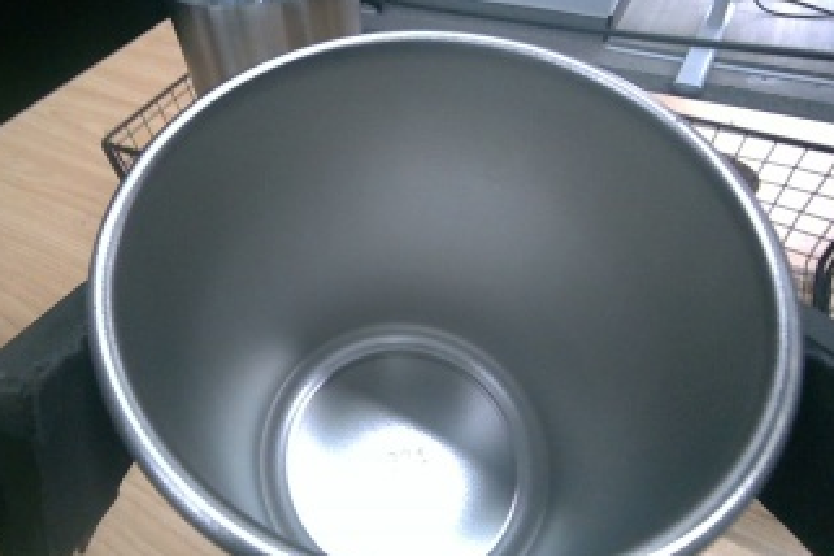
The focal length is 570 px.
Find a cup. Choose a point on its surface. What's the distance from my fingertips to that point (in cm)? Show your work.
Where the fingertips would meet: at (412, 287), depth ≈ 11.2 cm
Cup: at (442, 266), depth ≈ 11.2 cm
Ahead = object depth - fingertip depth = 11.2 - 11.2 = 0.0 cm
Right of the fingertips ≈ 0.6 cm
Down from the fingertips ≈ -0.4 cm
Straight-line distance = √(ahead² + right² + down²) = √(0.0² + 0.6² + (-0.4)²) = 0.7 cm
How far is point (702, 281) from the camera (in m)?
0.078
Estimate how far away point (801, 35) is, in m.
1.616
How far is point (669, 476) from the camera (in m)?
0.072
